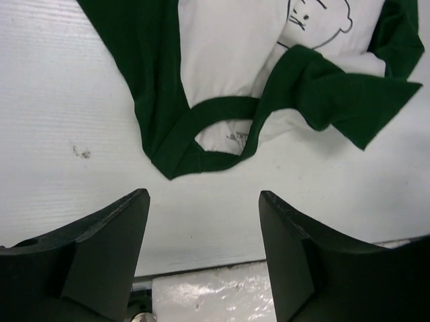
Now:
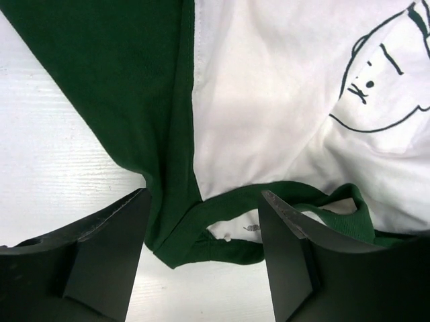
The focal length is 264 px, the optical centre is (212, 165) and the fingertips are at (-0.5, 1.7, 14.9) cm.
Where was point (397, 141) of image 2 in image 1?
[330, 52]
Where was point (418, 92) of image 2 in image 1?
[340, 19]
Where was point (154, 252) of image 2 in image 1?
[152, 157]
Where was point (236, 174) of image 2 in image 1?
[214, 85]
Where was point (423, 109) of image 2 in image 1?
[344, 31]
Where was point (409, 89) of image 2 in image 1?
[333, 17]
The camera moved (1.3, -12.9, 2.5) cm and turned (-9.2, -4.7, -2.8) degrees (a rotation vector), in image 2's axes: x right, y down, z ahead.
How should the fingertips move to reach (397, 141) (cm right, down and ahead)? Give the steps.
Same point in image 1: (330, 52)
Lens distortion: small
Corrected for the turn = (330, 52) rotated by (9.2, 4.7, 2.8) degrees = (377, -2)
Disparity in y = -2 - 141 = -143 px
Pixels from centre = -2 - 165 = -167 px
Depth = (focal length * move down - pixels from centre * move ahead) / disparity = (264 * (-12.9) - (-167) * 2.5) / (-143) = (-3405.6 - (-417.5)) / (-143) = -2988.1 / (-143) = 20.9 cm
Right of the camera: about 14.9 cm
Down from the camera: about -1.9 cm
Offset = (right, down, depth) - fingertips = (14.9, -1.9, 20.9) - (-0.5, 1.7, 14.9) = (15.4, -3.6, 6.0) cm
Is that point where the fingertips would close? no
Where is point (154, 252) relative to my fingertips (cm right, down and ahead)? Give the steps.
Same point in image 1: (152, 157)
Lens distortion: small
Corrected for the turn = (152, 157) rotated by (9.2, 4.7, 2.8) degrees = (175, 112)
Disparity in y = 112 - 252 = -140 px
Pixels from centre = 112 - 165 = -53 px
Depth = (focal length * move down - pixels from centre * move ahead) / disparity = (264 * (-12.9) - (-53) * 2.5) / (-140) = (-3405.6 - (-132.5)) / (-140) = -3273.1 / (-140) = 23.4 cm
Right of the camera = (x - centre x) * depth / focal length = (154 - 212) * 23.4 / 264 = -5.1 cm
Down from the camera = (y - centre y) * depth / focal length = (252 - 165) * 23.4 / 264 = 7.7 cm
Offset = (right, down, depth) - fingertips = (-5.1, 7.7, 23.4) - (-0.5, 1.7, 14.9) = (-4.6, 6.0, 8.5) cm
Is that point where the fingertips would close? no
